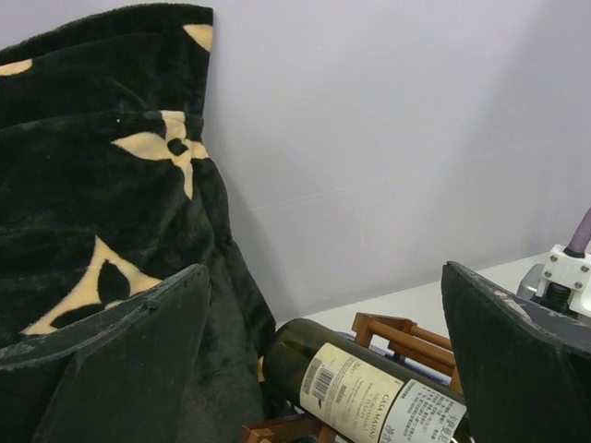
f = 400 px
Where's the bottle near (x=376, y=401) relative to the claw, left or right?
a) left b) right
b
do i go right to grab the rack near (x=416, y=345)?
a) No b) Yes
b
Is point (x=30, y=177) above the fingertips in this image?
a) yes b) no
a
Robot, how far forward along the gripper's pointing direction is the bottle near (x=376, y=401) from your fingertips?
0.2 inches
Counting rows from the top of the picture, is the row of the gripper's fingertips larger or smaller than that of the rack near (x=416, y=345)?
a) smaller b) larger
a
